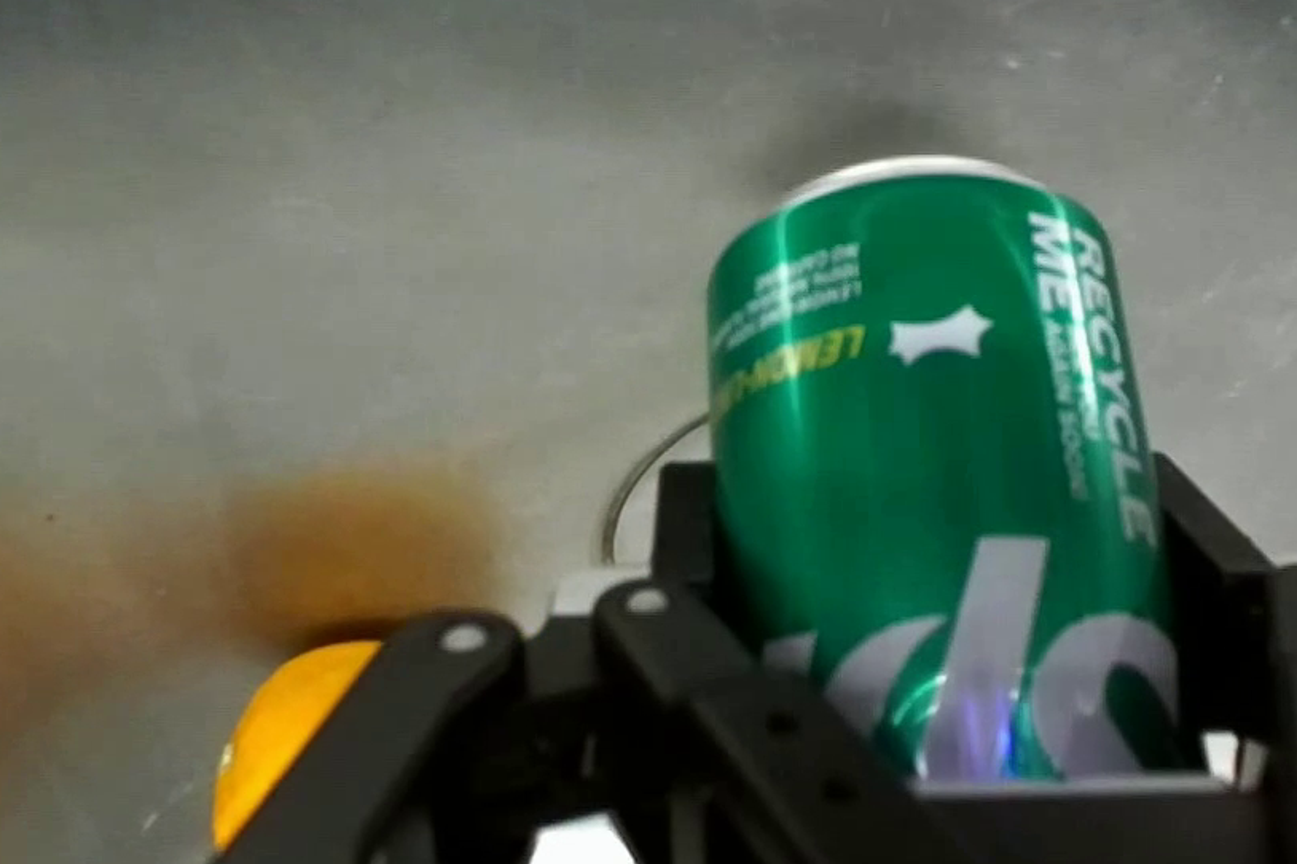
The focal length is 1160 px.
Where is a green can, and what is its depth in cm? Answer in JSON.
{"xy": [926, 412], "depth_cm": 13.2}
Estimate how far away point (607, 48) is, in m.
0.169
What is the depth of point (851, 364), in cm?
13.7
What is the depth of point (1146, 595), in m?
0.131
